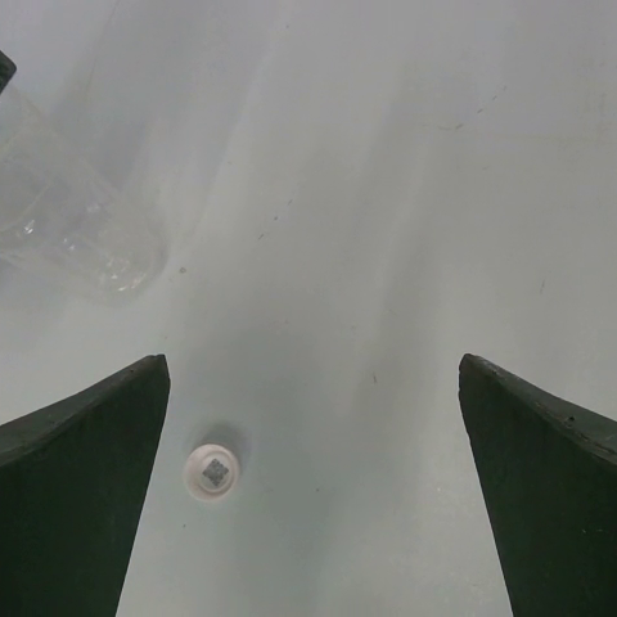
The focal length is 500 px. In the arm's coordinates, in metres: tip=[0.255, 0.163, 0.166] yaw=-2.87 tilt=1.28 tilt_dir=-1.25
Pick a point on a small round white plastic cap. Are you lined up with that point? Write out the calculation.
Small round white plastic cap: pixel (211, 469)
Where the gripper would land if lowered straight down: (351, 438)
Offset right in the image ≈ -0.080 m
Offset up in the image ≈ -0.016 m
Image right, in the arm's axes = (cos(yaw), sin(yaw)) = (cos(-2.87), sin(-2.87)) = (-0.963, -0.268)
Image up, in the arm's axes = (-sin(yaw), cos(yaw)) = (0.268, -0.963)
Move = offset right × image right + offset up × image up = -0.080 × (-0.963, -0.268) + (-0.016) × (0.268, -0.963) = (0.073, 0.037) m
Goal = tip + move = (0.255, 0.163) + (0.073, 0.037) = (0.328, 0.200) m
Distance to move = √(0.073² + 0.037²) = 0.082 m
Lined up (within 0.02 m)? 0.082 ≥ 0.02, so no
